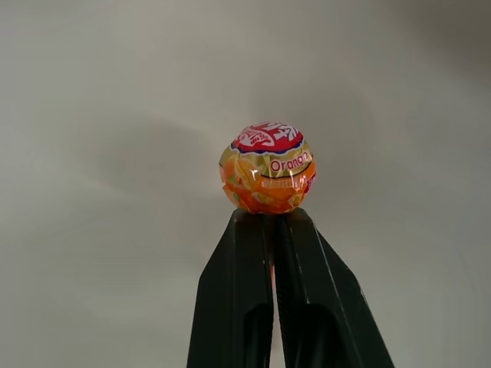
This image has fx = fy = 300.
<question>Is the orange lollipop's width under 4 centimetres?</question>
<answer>yes</answer>
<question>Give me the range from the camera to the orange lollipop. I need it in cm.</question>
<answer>7.9</answer>
